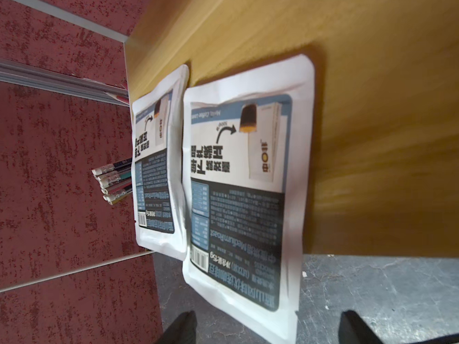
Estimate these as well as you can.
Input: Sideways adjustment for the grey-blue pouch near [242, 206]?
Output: Looks like 0.012 metres left.
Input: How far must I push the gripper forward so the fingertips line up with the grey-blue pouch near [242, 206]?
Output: The grey-blue pouch near [242, 206] is 0.044 metres ahead.
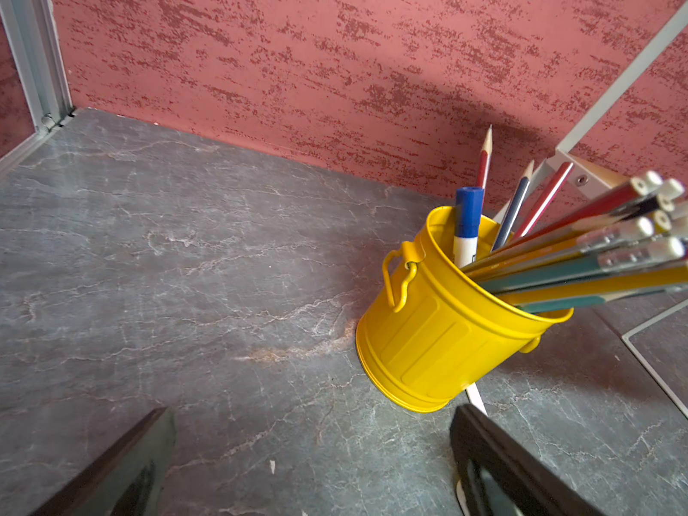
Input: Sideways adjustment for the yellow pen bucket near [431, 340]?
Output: Looks like 0.073 metres right.
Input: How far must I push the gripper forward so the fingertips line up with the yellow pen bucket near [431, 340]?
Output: The yellow pen bucket near [431, 340] is 0.076 metres ahead.
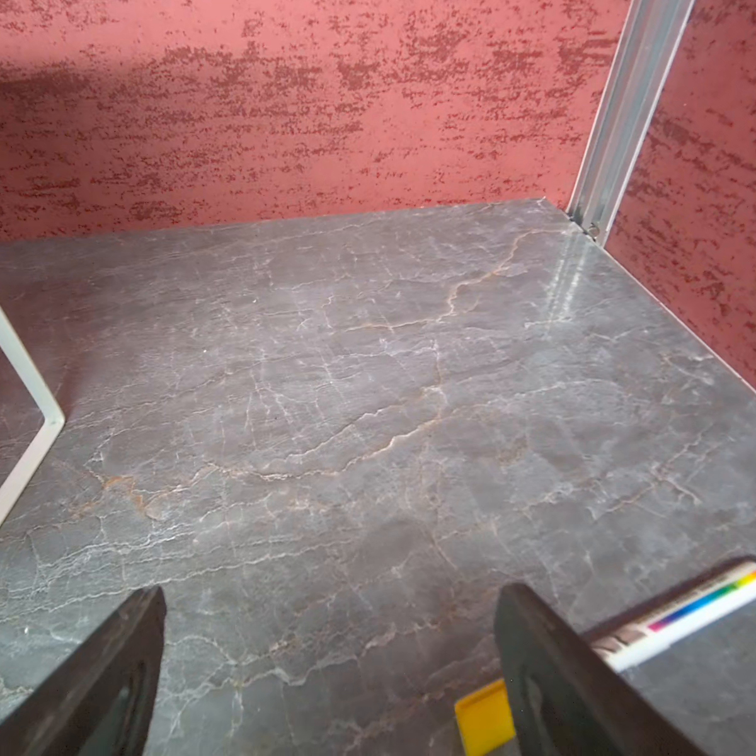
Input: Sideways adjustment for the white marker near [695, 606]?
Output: Looks like 0.135 metres right.
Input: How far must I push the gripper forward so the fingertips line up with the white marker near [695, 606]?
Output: The white marker near [695, 606] is 0.041 metres ahead.
